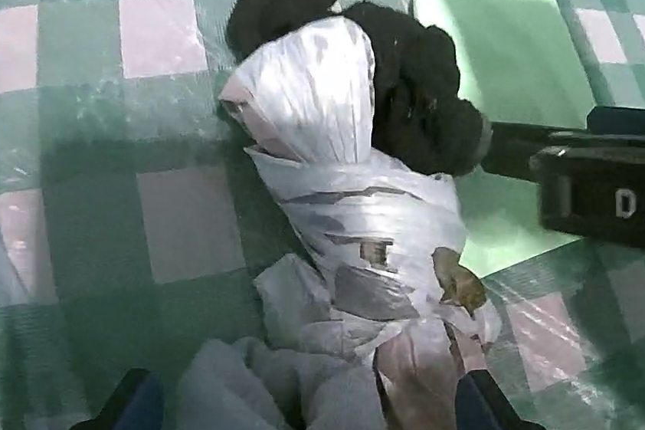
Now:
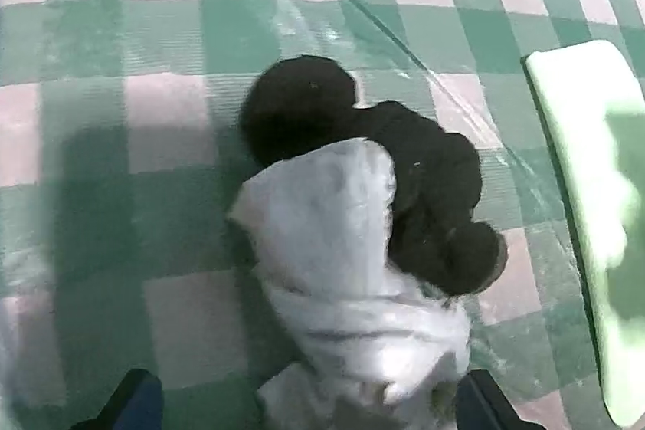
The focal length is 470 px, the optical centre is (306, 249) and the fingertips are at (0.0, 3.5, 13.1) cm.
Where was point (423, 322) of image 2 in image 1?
[416, 186]
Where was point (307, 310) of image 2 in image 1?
[299, 174]
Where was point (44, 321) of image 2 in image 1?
[37, 216]
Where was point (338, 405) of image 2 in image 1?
[337, 277]
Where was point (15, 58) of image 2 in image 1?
out of view
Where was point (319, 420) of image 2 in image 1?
[319, 304]
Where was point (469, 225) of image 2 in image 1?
[451, 99]
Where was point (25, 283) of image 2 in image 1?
[19, 180]
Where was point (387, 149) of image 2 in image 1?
[366, 31]
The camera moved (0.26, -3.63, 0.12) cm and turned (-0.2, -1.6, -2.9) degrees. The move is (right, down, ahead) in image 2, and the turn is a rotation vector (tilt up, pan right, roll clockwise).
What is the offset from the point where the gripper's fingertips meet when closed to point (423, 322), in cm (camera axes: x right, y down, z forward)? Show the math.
Same point in image 1: (416, 186)
Lens distortion: small
Corrected for the turn = (416, 186) rotated by (0.2, 1.6, 2.9) degrees = (433, 190)
Parallax in y = 190 − 322 = -132 px
Pixels from centre = 190 − 249 = -59 px
Depth = (focal length × move down − pixels from centre × move ahead) ÷ parallax = (470 × (-3.63) − (-59) × 0.12) ÷ (-132) = (-1706.1 − (-7.08)) ÷ (-132) = -1699.02 ÷ (-132) = 12.9 cm
Right of the camera = (x − centre x) × depth ÷ focal length = (423 − 306) × 12.9 ÷ 470 = 3.2 cm
Down from the camera = (y − centre y) × depth ÷ focal length = (322 − 249) × 12.9 ÷ 470 = 2.0 cm
Offset = (right, down, depth) − fingertips = (3.2, 2.0, 12.9) − (0.0, 3.5, 13.1) = (3.2, -1.5, -0.2) cm
Between the fingers? maybe
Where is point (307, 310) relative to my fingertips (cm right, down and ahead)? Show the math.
Same point in image 1: (299, 174)
Lens distortion: small
Corrected for the turn = (299, 174) rotated by (0.2, 1.6, 2.9) degrees = (316, 172)
Parallax in y = 172 − 310 = -138 px
Pixels from centre = 172 − 249 = -77 px
Depth = (focal length × move down − pixels from centre × move ahead) ÷ parallax = (470 × (-3.63) − (-77) × 0.12) ÷ (-138) = (-1706.1 − (-9.24)) ÷ (-138) = -1696.86 ÷ (-138) = 12.3 cm
Right of the camera = (x − centre x) × depth ÷ focal length = (307 − 306) × 12.3 ÷ 470 = 0.0 cm
Down from the camera = (y − centre y) × depth ÷ focal length = (310 − 249) × 12.3 ÷ 470 = 1.6 cm
Offset = (right, down, depth) − fingertips = (0.0, 1.6, 12.3) − (0.0, 3.5, 13.1) = (0.0, -1.9, -0.8) cm
Between the fingers? no
